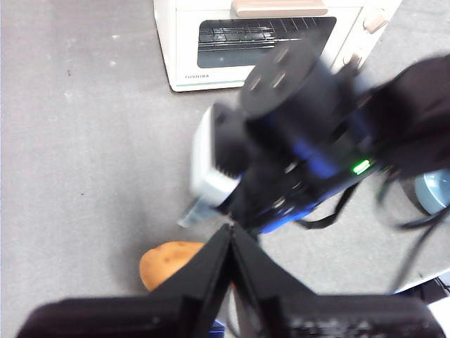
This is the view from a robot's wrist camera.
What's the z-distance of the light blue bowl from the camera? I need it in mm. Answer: 490 mm
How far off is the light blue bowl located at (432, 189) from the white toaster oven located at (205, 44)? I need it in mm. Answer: 408 mm
